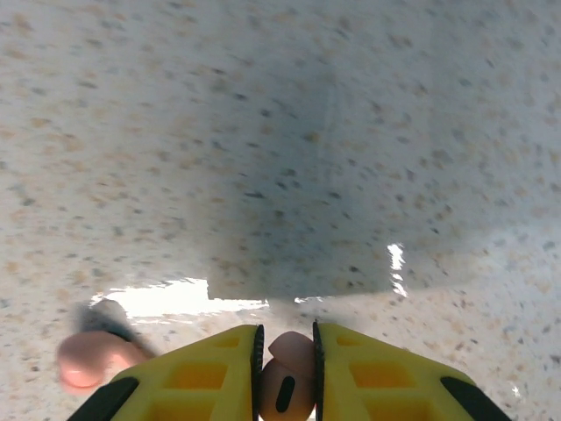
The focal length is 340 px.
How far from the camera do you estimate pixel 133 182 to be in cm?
9.6

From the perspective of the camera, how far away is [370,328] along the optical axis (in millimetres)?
112

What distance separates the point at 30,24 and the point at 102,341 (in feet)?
0.288

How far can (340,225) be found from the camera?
10.1 centimetres

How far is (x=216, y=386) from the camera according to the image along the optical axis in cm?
7.0

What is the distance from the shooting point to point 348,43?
0.284ft

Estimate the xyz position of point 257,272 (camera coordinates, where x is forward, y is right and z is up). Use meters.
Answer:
(0.105, -0.007, -0.018)

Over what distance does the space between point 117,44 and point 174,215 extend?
4.6cm

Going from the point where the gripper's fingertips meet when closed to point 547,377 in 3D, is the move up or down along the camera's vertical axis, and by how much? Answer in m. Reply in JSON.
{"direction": "down", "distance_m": 0.023}

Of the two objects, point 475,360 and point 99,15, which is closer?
point 99,15

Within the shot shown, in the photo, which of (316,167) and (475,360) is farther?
(475,360)

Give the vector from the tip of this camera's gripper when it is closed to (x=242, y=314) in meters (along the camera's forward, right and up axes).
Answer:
(0.016, -0.014, 0.003)

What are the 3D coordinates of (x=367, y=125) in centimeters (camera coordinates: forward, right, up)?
(9.3, 2.3, 2.4)

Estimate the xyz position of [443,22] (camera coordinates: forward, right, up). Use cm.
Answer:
(8.5, 4.1, 4.8)

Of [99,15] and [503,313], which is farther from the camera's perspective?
[503,313]

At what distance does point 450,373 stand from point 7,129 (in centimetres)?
12.0

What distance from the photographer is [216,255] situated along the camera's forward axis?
0.339ft

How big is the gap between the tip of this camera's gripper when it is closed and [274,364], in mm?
9

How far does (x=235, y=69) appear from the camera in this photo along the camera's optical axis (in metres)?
0.088

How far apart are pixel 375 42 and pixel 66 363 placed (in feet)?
0.408

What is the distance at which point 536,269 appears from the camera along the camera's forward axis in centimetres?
10.6

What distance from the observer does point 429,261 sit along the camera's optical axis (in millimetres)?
105

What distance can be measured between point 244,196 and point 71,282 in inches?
2.40

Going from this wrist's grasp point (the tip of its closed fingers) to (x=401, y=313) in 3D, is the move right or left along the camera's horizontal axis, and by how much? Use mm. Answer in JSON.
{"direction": "right", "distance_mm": 37}

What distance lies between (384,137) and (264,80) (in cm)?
3.6
